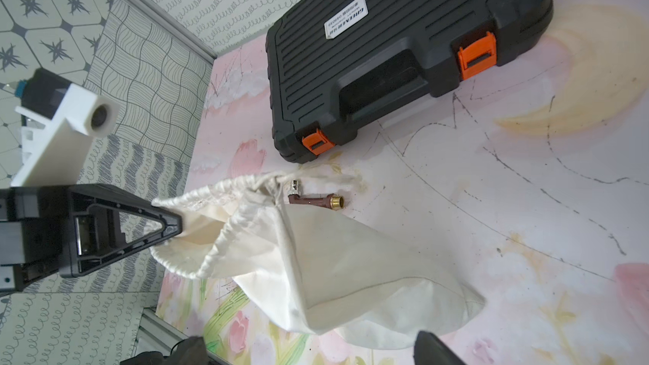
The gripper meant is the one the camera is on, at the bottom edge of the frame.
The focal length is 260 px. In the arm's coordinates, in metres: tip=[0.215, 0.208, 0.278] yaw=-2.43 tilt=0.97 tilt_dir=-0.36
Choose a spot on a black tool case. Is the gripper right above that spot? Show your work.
Black tool case: at (437, 29)
Going straight down, the gripper lands at: (419, 322)
Error right in the picture ≈ 0.058 m
Error up in the picture ≈ 0.299 m
Picture right, in the arm's axes = (cos(yaw), sin(yaw)) = (cos(-2.43), sin(-2.43)) = (-0.757, -0.653)
Picture up, in the arm's axes = (-sin(yaw), cos(yaw)) = (0.653, -0.757)
Move = error right × picture right + error up × picture up = 0.058 × (-0.757, -0.653) + 0.299 × (0.653, -0.757) = (0.151, -0.264) m
Goal = tip + move = (0.215, 0.208) + (0.151, -0.264) = (0.366, -0.056) m
Length of the move = √(0.151² + (-0.264)²) = 0.304 m
Lined up (within 0.02 m)? 0.304 ≥ 0.02, so no
